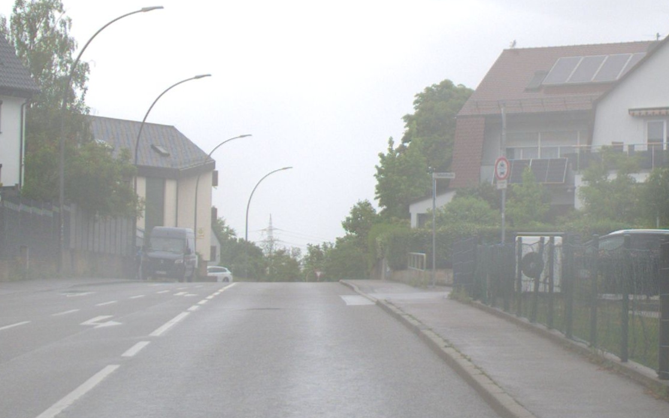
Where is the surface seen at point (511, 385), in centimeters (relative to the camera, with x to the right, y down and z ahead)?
(147, 145, 1699)

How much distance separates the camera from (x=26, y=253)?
64.0m

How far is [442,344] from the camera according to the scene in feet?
79.2

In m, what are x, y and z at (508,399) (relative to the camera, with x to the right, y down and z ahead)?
(1.35, 1.47, 15.97)

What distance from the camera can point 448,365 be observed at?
20379mm

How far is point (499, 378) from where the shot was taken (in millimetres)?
17800

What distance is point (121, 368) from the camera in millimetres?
20496

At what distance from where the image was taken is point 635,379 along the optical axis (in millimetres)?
17195

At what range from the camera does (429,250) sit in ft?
226

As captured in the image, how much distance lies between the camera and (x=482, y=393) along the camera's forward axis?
17146 mm

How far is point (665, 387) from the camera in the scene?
16331mm
